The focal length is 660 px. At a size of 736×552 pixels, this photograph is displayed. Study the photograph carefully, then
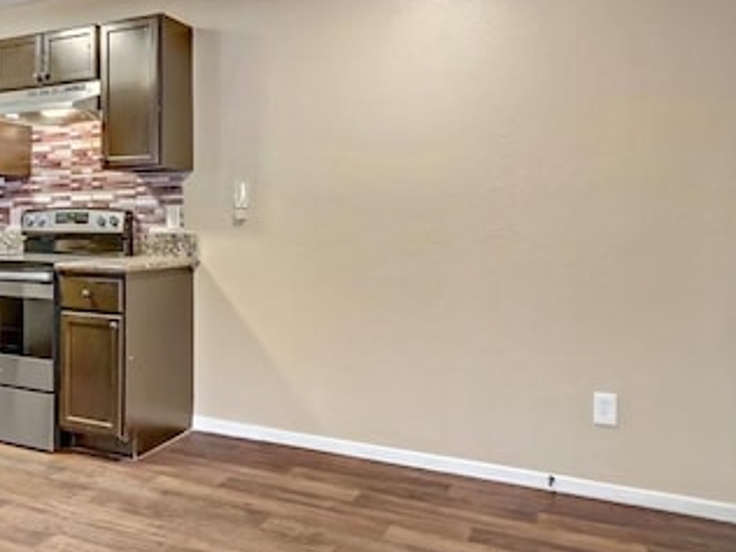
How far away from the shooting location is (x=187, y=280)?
3.47 meters

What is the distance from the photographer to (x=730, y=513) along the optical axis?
113 inches

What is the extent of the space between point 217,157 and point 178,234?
48cm

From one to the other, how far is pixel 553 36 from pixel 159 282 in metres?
2.13

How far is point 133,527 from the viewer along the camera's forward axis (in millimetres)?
2395

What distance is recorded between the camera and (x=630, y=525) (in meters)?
2.79

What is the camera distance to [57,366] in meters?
3.04

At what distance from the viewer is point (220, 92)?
341cm

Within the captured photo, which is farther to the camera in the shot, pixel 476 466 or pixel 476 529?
pixel 476 466

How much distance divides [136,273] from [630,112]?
2235mm

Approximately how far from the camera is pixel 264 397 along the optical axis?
3459 mm

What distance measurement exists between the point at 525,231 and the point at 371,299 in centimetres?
76

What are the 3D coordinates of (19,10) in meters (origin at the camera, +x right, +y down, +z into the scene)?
(-2.19, -1.67, 3.72)

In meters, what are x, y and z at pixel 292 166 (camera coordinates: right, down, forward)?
(-0.40, -0.56, 3.32)

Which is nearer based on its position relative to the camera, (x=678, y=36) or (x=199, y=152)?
(x=678, y=36)

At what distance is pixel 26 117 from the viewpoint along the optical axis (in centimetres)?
355

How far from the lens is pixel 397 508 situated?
2.76 metres

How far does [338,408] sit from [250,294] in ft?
2.37

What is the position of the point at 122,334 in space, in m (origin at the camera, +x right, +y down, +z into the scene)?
(-1.16, 0.28, 2.97)

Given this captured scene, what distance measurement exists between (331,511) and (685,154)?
1.95 m

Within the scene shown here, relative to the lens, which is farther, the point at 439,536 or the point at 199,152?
the point at 199,152
